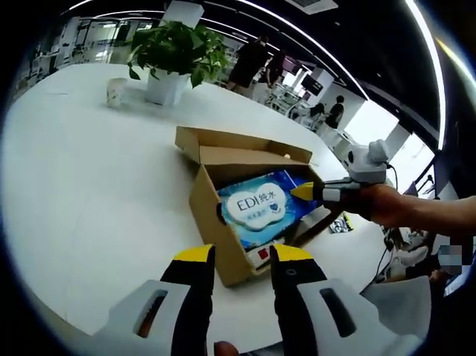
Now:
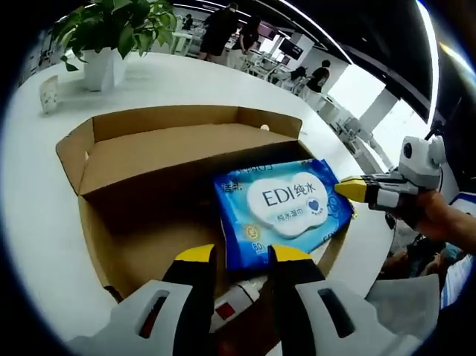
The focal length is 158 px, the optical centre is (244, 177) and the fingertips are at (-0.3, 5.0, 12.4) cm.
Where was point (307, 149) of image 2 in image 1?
[314, 171]
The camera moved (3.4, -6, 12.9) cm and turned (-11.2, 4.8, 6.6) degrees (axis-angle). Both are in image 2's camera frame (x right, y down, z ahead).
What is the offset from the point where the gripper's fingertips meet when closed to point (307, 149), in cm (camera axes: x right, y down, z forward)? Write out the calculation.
In image 1: (314, 171)
Lens distortion: small
With the camera's turn undone = (314, 171) rotated by (11.2, -4.8, -6.6) degrees = (298, 133)
Shift in y = 133 - 149 = -16 px
Pixels from centre = 133 - 177 = -44 px
Depth = (focal length * move down - pixels from centre * move ahead) / shift = (158 * (-6) - (-44) * 12.9) / (-16) = (-948 - (-567.6)) / (-16) = -380.4 / (-16) = 23.8 cm
Right of the camera: about 10.2 cm
Down from the camera: about -4.5 cm
Offset = (right, down, depth) - fingertips = (10.2, -4.5, 23.8) - (-0.3, 5.0, 12.4) = (10.5, -9.5, 11.4) cm
Would closing now pinch that exact spot? no
